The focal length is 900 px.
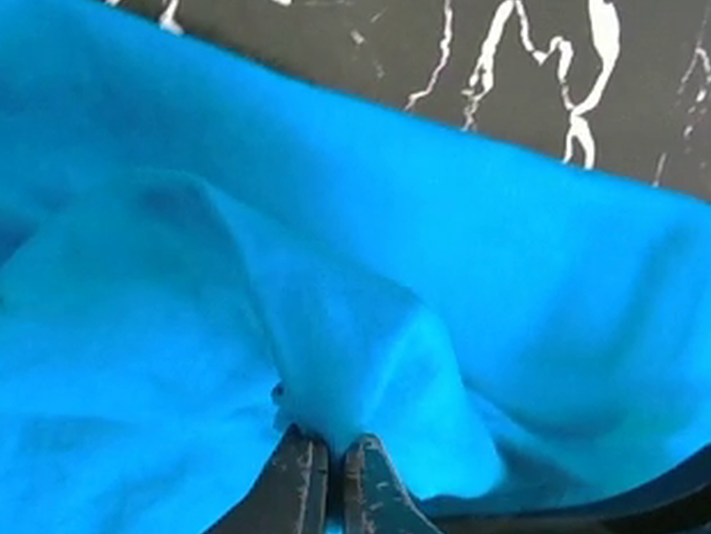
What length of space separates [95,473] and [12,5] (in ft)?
0.342

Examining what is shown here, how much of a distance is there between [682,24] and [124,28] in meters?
0.207

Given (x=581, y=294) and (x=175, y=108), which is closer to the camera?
(x=175, y=108)

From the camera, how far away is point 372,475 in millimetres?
115

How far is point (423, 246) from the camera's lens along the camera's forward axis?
259 mm

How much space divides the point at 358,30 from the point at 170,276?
8.2cm

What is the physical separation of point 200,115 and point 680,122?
0.196m

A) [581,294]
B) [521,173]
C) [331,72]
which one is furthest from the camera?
[581,294]

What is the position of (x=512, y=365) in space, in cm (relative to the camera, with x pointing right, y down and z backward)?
(5.2, 3.3, -29.5)

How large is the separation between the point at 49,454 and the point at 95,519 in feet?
0.072

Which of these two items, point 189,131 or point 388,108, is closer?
point 189,131

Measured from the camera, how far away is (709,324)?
0.365m

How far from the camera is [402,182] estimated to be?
9.78 inches

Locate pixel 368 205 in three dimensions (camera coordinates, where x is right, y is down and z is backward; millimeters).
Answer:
(3, -16, -243)

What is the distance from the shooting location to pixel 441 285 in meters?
0.266

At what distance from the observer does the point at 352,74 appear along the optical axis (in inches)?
9.24

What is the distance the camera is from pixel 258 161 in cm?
22.0

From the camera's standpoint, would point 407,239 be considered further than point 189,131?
Yes

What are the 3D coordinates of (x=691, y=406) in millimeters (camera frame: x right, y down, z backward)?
(139, 58, -367)

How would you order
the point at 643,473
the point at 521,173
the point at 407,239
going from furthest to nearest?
1. the point at 643,473
2. the point at 521,173
3. the point at 407,239

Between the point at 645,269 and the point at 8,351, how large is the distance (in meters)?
0.233

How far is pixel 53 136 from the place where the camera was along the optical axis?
0.620 ft

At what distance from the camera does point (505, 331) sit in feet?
0.949
